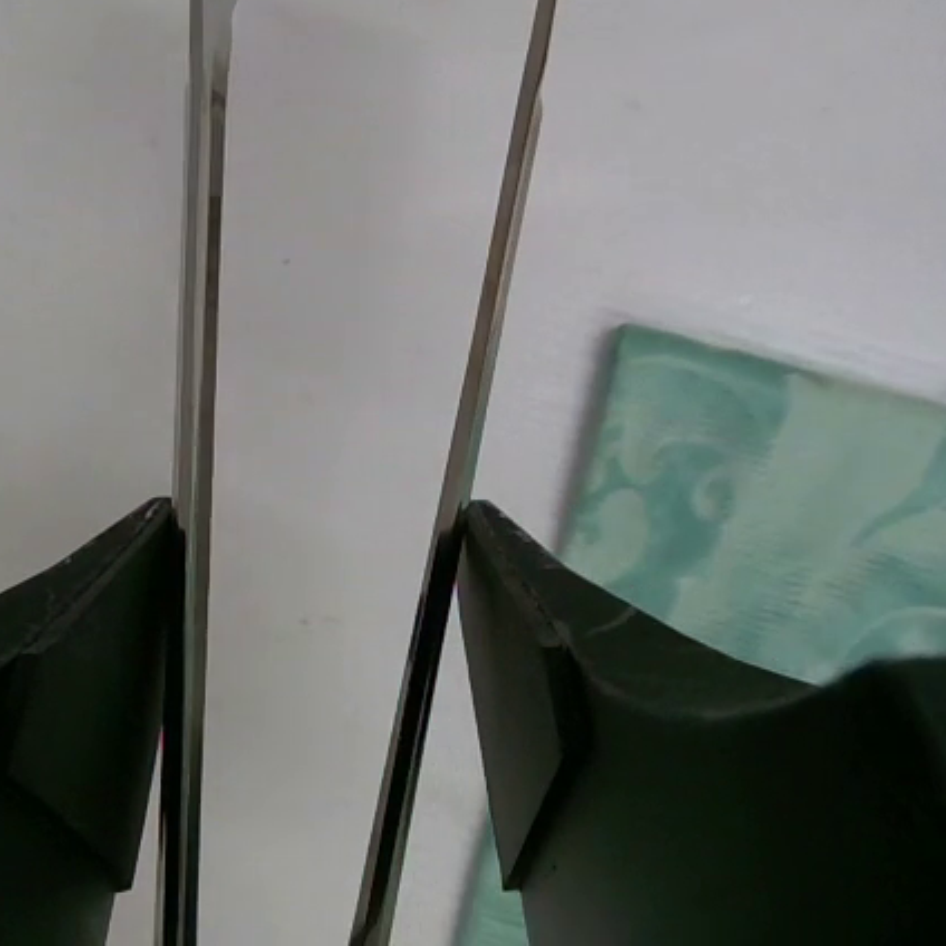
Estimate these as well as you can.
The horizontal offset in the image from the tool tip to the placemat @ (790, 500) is 0.139 m to the right.
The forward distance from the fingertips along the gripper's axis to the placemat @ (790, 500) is 0.064 m.
